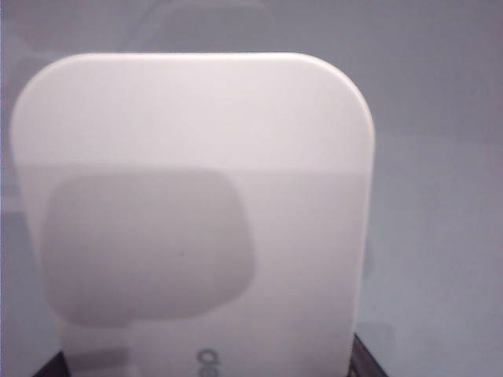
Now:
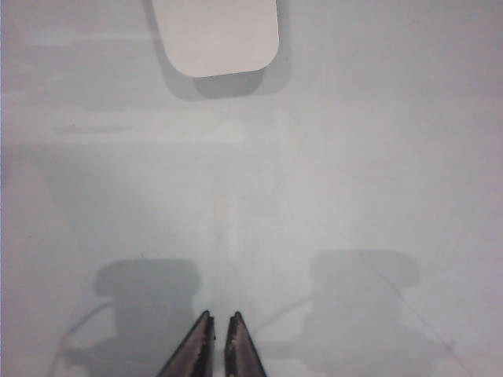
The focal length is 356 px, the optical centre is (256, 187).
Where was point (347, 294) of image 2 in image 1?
out of view
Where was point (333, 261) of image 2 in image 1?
out of view
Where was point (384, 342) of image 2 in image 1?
out of view
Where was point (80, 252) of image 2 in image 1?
out of view
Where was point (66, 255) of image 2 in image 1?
out of view
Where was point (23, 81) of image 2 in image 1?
out of view
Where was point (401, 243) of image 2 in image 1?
out of view
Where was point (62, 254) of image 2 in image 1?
out of view
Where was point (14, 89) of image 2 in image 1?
out of view
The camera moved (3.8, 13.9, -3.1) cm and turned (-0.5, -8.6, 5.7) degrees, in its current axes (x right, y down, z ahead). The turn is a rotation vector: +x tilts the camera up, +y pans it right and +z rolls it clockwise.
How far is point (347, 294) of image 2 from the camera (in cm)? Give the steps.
Same point in image 1: out of view, so can't triangulate
Depth by eye ≈ 26.6 cm
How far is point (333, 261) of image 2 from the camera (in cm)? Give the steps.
Same point in image 1: out of view, so can't triangulate
Depth by eye ≈ 25.7 cm
